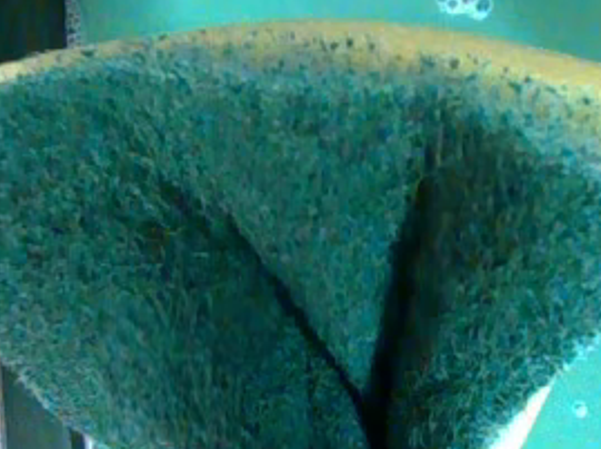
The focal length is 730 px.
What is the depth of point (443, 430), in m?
0.069
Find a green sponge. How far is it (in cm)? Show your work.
Pixel: (311, 226)
Endpoints: (109, 446), (445, 34)
Apparent size = sqrt((445 - 109)^2 + (446 - 34)^2) = 532 px
True size ≈ 5.2 cm
Distance from the camera = focal length * true size / apparent size = 730 * 5.2 / 532 = 7.1 cm
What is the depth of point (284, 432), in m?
0.070
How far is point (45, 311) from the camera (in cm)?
7.0
